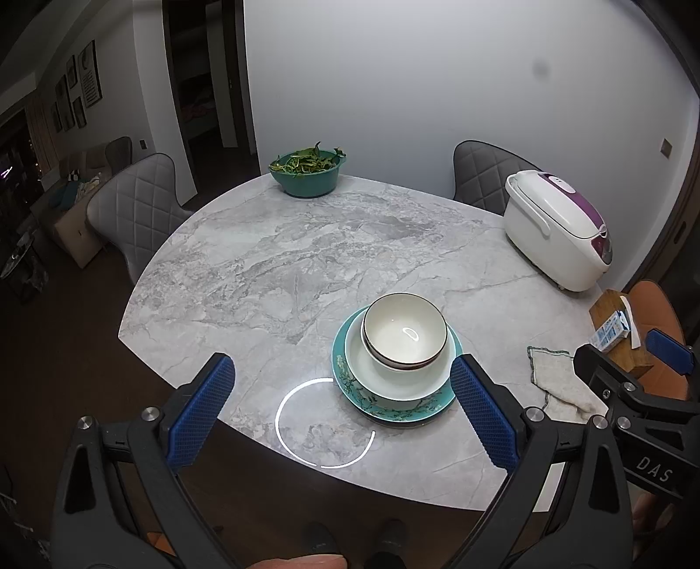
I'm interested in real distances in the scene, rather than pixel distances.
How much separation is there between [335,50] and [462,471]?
1.50 m

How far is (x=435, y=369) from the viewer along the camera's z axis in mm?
371

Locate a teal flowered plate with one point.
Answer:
[350,381]

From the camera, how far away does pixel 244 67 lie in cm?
224.5

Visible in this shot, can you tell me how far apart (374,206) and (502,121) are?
744mm

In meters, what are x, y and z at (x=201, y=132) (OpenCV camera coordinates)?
(-2.157, -2.314, 3.298)

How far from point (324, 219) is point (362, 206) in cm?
13.3

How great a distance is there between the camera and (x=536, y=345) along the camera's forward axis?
477 millimetres

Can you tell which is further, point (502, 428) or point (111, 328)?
point (111, 328)

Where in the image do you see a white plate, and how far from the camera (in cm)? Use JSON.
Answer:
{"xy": [394, 385], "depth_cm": 37.6}

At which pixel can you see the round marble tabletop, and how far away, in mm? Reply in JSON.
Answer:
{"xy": [306, 245], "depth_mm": 675}

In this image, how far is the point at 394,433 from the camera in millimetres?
381

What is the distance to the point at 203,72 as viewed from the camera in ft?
8.59

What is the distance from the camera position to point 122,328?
0.49 metres

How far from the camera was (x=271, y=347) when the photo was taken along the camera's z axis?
1.595 ft

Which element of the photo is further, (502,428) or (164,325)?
(164,325)

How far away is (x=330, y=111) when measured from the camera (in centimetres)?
114.9

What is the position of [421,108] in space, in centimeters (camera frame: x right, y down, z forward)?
(35.1, -76.7, 97.6)

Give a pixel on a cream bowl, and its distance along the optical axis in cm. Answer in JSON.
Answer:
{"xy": [404, 335], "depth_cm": 38.8}

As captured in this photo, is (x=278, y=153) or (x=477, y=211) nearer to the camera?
(x=477, y=211)

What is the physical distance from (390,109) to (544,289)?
98.3 centimetres
